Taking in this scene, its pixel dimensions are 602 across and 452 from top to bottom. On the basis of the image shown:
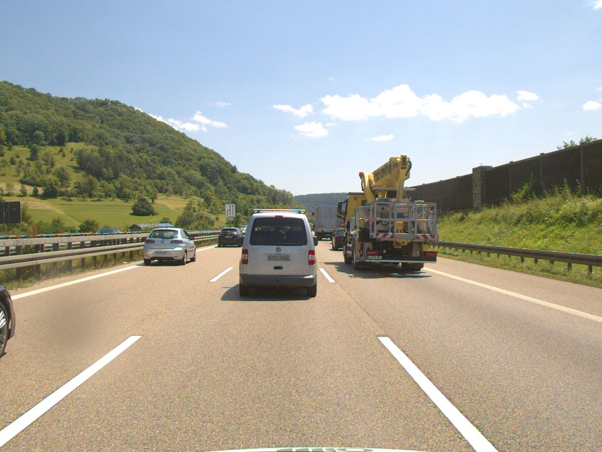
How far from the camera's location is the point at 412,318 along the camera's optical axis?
10.4 meters

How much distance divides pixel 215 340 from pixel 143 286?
308 inches

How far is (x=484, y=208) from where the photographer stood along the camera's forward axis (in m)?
43.3

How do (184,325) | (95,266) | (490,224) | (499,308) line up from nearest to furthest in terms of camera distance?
(184,325)
(499,308)
(95,266)
(490,224)

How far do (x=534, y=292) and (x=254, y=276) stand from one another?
6827 mm

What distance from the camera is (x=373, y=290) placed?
1489 centimetres

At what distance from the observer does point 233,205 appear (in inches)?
3033

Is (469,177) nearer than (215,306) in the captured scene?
No

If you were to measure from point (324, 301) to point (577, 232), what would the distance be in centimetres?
1857

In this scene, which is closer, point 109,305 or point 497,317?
point 497,317

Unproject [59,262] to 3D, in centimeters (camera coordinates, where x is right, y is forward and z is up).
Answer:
(-856, 2142, -123)

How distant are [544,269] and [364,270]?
237 inches

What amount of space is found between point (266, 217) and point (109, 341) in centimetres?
544

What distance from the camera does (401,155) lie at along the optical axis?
65.8 ft

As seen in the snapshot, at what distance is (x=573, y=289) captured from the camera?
15.3 metres

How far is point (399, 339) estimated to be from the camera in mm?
8294

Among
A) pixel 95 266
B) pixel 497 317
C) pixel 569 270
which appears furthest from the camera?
pixel 95 266

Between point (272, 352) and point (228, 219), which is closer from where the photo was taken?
point (272, 352)

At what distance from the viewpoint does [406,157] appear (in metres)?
19.7

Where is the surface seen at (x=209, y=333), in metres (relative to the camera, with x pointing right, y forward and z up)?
(-1.32, 8.70, -1.46)

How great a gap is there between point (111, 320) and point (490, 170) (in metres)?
41.0

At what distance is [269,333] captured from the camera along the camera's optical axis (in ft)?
28.6

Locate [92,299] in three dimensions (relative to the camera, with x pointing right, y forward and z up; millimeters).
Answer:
(-4345, 12593, -1455)
